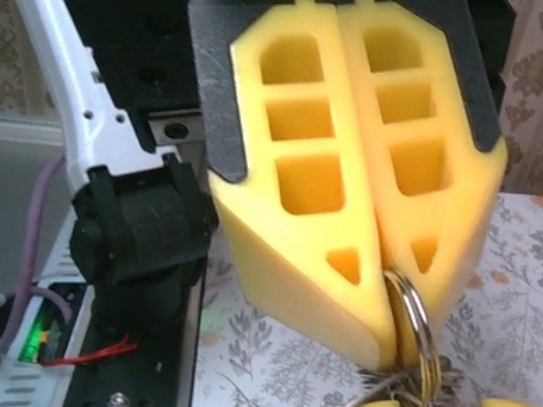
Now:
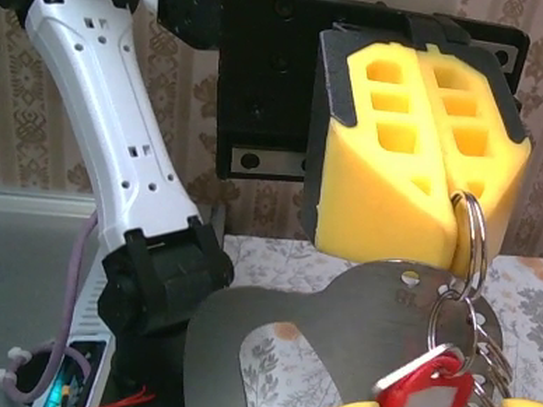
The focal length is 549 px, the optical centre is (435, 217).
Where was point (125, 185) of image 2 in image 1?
[88, 115]
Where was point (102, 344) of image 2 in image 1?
[84, 286]
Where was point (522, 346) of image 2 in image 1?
[533, 293]
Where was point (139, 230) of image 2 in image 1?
[104, 167]
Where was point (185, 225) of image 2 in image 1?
[159, 163]
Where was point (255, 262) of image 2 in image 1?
hidden
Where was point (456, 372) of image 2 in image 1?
moved
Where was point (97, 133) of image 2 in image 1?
[52, 54]
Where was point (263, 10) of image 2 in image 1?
moved
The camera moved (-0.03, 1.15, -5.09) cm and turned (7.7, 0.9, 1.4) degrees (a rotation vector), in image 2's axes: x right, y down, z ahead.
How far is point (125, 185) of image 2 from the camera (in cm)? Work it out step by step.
Match in image 1: (88, 115)
Lens distortion: small
Corrected for the turn = (88, 115) rotated by (-7.7, -0.9, -1.4) degrees = (80, 198)
Parallax in x = 80 - 125 = -45 px
Pixels from centre = 80 - 435 = -355 px
Depth = (focal length * move right - pixels from centre * move ahead) / parallax = (549 * (-0.03) - (-355) * (-5.09)) / (-45) = (-16.47 - 1806.95) / (-45) = -1823.42 / (-45) = 40.5 cm
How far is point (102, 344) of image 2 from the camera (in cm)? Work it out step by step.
Match in image 1: (84, 286)
Lens distortion: small
Corrected for the turn = (84, 286) rotated by (-7.7, -0.9, -1.4) degrees = (64, 373)
Parallax in x = 64 - 102 = -38 px
Pixels from centre = 64 - 435 = -371 px
Depth = (focal length * move right - pixels from centre * move ahead) / parallax = (549 * (-0.03) - (-371) * (-5.09)) / (-38) = (-16.47 - 1888.39) / (-38) = -1904.86 / (-38) = 50.1 cm
